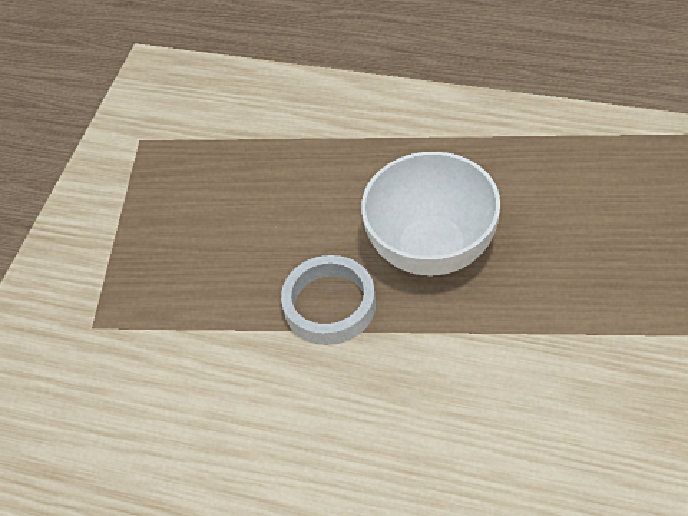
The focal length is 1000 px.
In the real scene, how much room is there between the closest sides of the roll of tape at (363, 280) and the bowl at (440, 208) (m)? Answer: 0.023 m
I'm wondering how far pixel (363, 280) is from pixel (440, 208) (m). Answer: 0.131 m
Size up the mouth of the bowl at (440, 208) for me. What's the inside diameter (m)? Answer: 0.134 m
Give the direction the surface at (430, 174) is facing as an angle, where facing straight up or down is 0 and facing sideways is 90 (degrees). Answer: 73°
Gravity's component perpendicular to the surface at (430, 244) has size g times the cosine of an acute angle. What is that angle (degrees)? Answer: 0°
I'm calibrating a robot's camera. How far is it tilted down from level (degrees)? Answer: 54°
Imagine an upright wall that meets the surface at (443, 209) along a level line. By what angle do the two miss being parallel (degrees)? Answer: 50°
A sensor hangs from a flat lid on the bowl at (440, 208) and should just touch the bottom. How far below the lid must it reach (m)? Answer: 0.066 m
